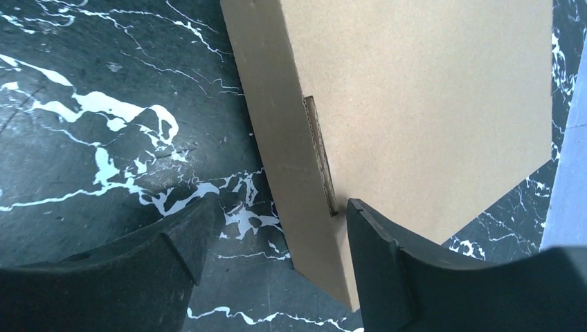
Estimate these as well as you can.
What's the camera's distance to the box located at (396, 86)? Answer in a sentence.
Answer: It's about 15.9 centimeters away.
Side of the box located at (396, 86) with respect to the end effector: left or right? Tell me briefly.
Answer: Right, judging by the image.
